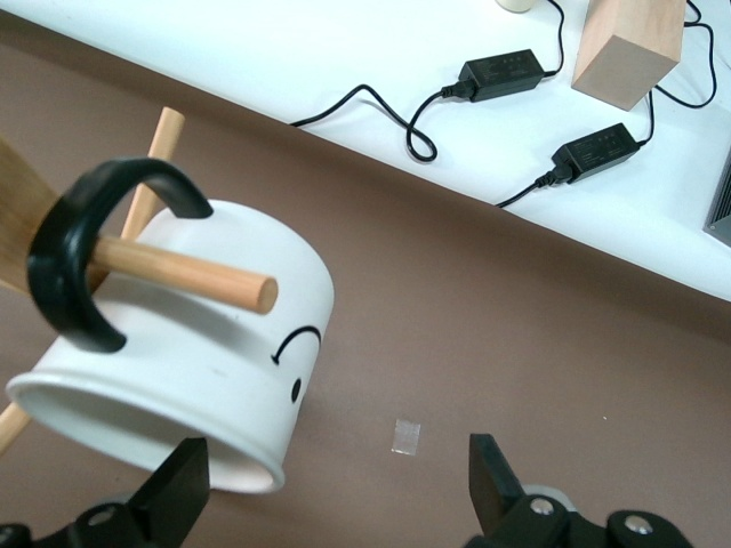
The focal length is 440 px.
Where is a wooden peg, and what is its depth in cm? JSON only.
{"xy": [189, 272], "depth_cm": 10.9}
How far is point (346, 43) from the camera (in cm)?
57.9
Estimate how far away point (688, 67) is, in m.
0.69
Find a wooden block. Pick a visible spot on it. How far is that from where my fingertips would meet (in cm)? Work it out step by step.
Where the fingertips would meet: at (341, 446), depth: about 16.4 cm
Wooden block: at (629, 50), depth: about 55.4 cm
Forward = object depth - fingertip depth = 55.4 - 16.4 = 39.0 cm
Right of the fingertips: about 34.0 cm
Down from the fingertips: about -35.1 cm
Distance = sqrt(forward^2 + right^2 + down^2) = sqrt(39.0^2 + 34.0^2 + (-35.1)^2) = 62.5 cm
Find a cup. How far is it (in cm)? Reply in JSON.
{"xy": [193, 353], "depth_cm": 13.1}
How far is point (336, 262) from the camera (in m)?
0.47
